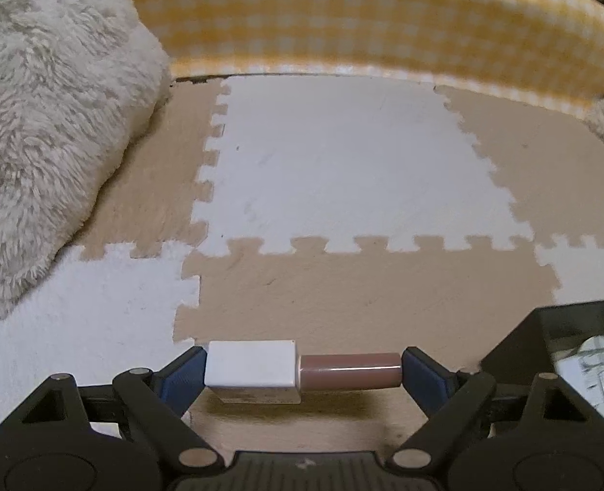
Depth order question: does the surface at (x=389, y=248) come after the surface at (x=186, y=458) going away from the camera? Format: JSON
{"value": true}
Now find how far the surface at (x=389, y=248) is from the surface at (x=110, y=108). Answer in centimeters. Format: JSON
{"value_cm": 25.6}
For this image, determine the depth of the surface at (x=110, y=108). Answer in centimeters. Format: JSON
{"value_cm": 26.0}
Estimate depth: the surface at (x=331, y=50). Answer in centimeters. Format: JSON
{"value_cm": 43.6}
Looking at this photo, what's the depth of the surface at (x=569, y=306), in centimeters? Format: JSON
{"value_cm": 16.1}
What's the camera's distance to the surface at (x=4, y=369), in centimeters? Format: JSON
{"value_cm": 18.1}
